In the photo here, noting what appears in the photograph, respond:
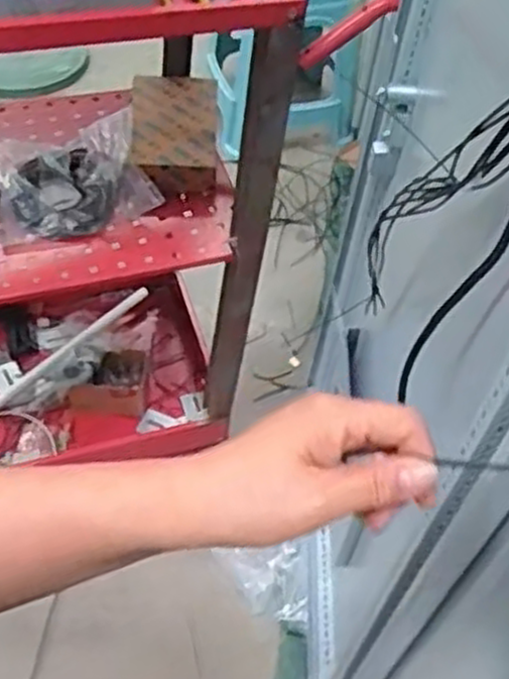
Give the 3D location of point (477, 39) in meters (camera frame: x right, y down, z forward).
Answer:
(0.233, -0.312, 0.794)

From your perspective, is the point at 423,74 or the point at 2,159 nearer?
the point at 423,74

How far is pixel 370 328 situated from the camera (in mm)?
1082

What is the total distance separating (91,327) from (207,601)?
53.4cm

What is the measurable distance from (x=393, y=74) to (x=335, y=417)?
0.58 metres

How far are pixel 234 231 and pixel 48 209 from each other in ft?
0.82

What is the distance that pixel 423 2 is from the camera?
2.538 feet

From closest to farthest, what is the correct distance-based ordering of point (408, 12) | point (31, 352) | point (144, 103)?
point (408, 12)
point (144, 103)
point (31, 352)

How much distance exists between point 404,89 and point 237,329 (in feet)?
1.66

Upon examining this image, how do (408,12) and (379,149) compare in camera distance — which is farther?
(379,149)

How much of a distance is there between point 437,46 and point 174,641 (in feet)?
3.29

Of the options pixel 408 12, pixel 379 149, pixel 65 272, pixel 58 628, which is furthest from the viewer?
pixel 58 628

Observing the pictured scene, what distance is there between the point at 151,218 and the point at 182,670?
28.94 inches

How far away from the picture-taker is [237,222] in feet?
3.44

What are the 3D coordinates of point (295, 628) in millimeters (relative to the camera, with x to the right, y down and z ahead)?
(70, 477, 1364)

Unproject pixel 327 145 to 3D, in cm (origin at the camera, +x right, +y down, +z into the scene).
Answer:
(19.6, -52.3, 208.5)

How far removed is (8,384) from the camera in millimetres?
1454

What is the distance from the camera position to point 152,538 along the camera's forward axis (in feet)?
1.26

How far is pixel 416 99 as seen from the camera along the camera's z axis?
33.50 inches

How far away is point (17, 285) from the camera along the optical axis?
3.326 ft

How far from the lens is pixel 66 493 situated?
38.3cm

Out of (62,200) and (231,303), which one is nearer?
(62,200)

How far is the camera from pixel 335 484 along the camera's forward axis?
37.9cm
